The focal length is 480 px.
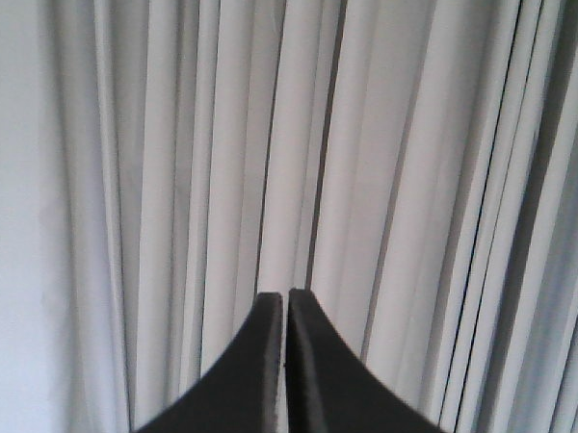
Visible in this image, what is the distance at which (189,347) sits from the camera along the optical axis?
3.305 ft

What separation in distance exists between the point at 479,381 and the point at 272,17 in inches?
33.67

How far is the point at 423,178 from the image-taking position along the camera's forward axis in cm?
93.5

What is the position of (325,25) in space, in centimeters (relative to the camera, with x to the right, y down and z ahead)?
(6.8, -35.9, 89.6)

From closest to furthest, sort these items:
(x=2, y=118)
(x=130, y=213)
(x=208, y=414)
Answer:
(x=208, y=414), (x=2, y=118), (x=130, y=213)

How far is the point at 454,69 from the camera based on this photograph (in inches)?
34.68

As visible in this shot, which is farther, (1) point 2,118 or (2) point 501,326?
(2) point 501,326

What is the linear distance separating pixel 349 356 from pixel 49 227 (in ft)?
2.917

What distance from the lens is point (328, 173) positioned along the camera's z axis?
3.057ft

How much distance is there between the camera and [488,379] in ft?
3.475

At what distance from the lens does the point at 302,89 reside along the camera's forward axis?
90.1 centimetres

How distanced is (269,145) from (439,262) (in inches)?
16.97

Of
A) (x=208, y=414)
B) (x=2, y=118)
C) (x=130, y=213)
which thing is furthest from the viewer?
(x=130, y=213)

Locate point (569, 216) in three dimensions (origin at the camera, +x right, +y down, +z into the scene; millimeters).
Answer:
(541, 1, 935)

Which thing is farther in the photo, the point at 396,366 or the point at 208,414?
the point at 396,366

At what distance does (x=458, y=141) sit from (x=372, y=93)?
0.616ft

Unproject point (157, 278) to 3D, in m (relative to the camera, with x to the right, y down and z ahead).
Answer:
(-0.266, 0.127, 0.980)

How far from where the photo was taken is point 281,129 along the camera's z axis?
2.976ft

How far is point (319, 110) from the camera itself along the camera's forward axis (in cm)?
94.2

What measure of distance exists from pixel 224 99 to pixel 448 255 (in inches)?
21.84

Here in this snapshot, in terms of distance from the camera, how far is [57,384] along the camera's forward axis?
91.8 centimetres

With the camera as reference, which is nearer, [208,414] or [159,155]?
[208,414]

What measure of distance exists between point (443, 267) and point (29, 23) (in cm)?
89.8
